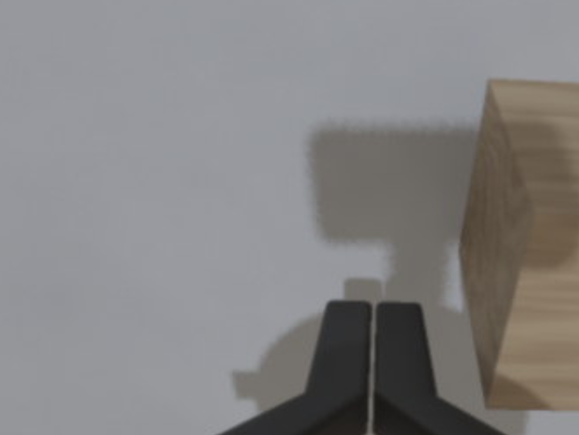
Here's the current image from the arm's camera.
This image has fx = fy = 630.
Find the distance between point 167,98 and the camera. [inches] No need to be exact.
5 in.
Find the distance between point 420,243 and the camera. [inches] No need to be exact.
6 in.
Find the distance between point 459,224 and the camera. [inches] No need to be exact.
6 in.
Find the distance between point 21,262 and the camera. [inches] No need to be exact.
7 in.
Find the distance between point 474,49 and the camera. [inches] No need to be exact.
5 in.
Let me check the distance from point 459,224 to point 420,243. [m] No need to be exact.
0.01 m.
